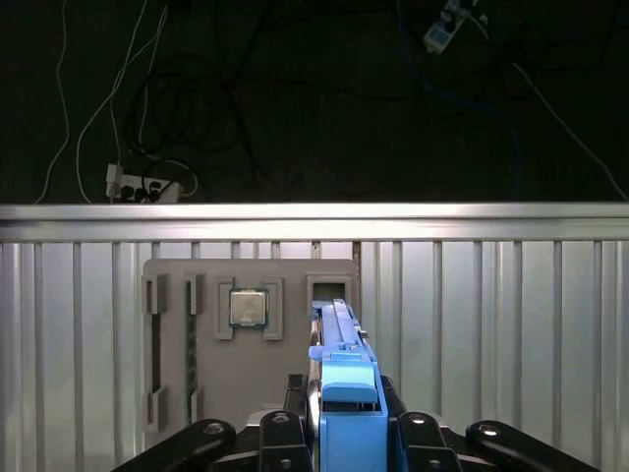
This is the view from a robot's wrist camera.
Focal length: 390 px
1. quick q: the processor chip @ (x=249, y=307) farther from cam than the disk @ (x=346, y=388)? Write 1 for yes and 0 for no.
1
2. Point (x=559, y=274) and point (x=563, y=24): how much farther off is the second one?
I'd say 0.824 meters.
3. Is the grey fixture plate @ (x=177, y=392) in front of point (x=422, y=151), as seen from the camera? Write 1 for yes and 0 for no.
1
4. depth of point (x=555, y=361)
The camera is 0.383 meters from point (x=555, y=361).
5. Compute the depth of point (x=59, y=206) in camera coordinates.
0.386 meters or so.
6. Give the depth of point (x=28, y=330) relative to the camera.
The depth is 0.385 meters.
